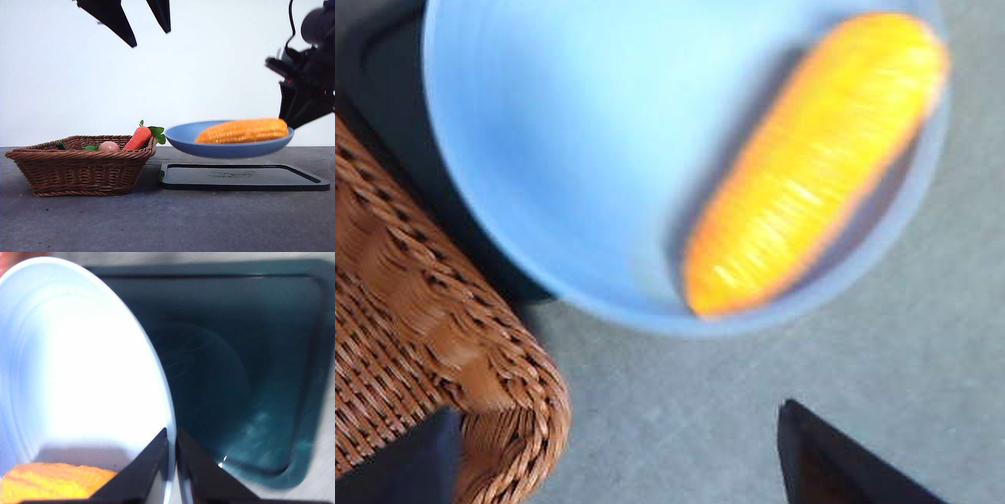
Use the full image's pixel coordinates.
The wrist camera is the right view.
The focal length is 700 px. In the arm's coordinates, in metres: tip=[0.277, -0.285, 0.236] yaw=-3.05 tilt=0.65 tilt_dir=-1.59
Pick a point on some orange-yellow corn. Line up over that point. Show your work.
Orange-yellow corn: at (810, 159)
Spot straight below the gripper: (586, 445)
Gap right in the picture: about 0.085 m
Gap up in the picture: about 0.107 m
Picture right, in the arm's axes = (cos(yaw), sin(yaw)) = (cos(-3.05), sin(-3.05)) = (-0.996, -0.091)
Picture up, in the arm's axes = (-sin(yaw), cos(yaw)) = (0.091, -0.996)
Move = gap right * picture right + gap up * picture up = 0.085 * (-0.996, -0.091) + 0.107 * (0.091, -0.996) = (-0.075, -0.114) m
New position = tip + move = (0.277, -0.285) + (-0.075, -0.114) = (0.202, -0.399) m
Distance to move = sqrt((-0.075)^2 + (-0.114)^2) = 0.136 m
Already lined up (within 0.02 m)? 0.136 >= 0.02, so no
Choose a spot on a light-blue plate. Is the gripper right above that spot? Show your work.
Light-blue plate: at (577, 82)
Spot straight below the gripper: (586, 445)
Gap right in the picture: about -0.007 m
Gap up in the picture: about 0.154 m
Picture right, in the arm's axes = (cos(yaw), sin(yaw)) = (cos(-3.05), sin(-3.05)) = (-0.996, -0.091)
Picture up, in the arm's axes = (-sin(yaw), cos(yaw)) = (0.091, -0.996)
Move = gap right * picture right + gap up * picture up = -0.007 * (-0.996, -0.091) + 0.154 * (0.091, -0.996) = (0.021, -0.153) m
New position = tip + move = (0.277, -0.285) + (0.021, -0.153) = (0.298, -0.438) m
Distance to move = sqrt(0.021^2 + (-0.153)^2) = 0.154 m
Lined up (within 0.02 m)? 0.154 >= 0.02, so no
